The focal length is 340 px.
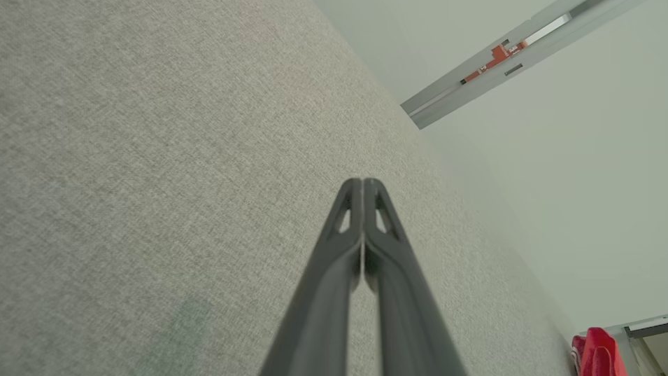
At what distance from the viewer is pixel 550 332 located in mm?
472

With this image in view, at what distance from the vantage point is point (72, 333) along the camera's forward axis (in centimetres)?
12.4

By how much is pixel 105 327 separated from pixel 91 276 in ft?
0.065

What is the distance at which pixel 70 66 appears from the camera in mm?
154

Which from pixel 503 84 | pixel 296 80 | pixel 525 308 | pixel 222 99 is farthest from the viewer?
pixel 503 84

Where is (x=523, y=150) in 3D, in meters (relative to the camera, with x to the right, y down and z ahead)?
(0.430, -0.086, 0.744)

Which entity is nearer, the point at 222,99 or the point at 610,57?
the point at 222,99

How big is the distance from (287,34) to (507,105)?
569 mm

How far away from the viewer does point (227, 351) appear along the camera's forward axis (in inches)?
6.22

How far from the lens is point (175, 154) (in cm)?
17.3

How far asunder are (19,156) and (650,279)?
1.290 m

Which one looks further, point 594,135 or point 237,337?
point 594,135

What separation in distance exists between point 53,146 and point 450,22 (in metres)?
0.665

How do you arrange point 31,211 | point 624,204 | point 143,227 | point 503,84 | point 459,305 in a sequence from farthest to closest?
point 624,204 > point 503,84 > point 459,305 > point 143,227 > point 31,211

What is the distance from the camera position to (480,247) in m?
0.400

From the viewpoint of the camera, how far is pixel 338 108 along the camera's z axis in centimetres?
29.7

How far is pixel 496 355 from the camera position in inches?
12.52

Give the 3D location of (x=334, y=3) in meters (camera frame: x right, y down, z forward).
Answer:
(0.000, -0.368, 0.658)

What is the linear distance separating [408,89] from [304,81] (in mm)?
508

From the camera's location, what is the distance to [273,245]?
0.636 ft

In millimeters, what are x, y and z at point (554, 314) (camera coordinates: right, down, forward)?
(355, 205, 535)

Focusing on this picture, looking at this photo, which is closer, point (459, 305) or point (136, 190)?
point (136, 190)

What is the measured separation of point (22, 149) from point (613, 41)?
0.803 m
